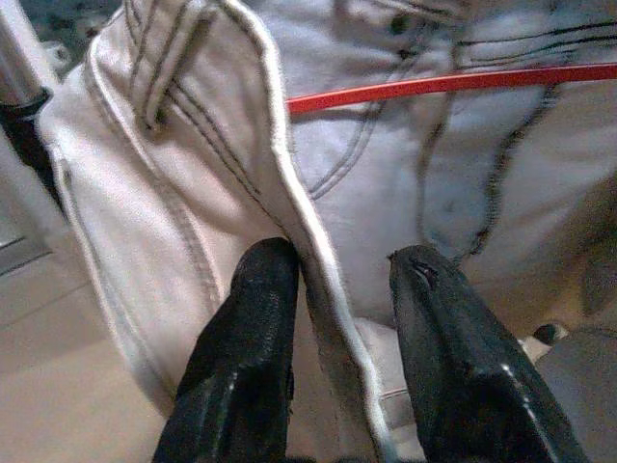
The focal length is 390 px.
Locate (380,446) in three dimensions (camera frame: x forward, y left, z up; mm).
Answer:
(78, -13, -42)

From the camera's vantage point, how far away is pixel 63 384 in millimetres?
903

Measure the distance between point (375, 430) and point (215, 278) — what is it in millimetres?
64

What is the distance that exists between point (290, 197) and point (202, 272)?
2.04 inches

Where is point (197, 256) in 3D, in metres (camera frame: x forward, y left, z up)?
(0.124, 0.037, -0.007)

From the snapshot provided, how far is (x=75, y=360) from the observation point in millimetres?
938

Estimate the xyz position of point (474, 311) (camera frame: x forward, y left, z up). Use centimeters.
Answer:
(6.7, -2.8, -1.3)

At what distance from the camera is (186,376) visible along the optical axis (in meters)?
0.062

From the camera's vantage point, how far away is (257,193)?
9.0 cm

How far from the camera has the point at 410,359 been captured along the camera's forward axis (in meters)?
0.077

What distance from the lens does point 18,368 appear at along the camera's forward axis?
93.0cm

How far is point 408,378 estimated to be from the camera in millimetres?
78

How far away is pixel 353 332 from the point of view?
8.3 centimetres

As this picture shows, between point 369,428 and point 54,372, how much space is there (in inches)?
42.86

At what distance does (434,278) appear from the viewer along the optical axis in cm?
7.6

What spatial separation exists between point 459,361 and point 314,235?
0.036 metres
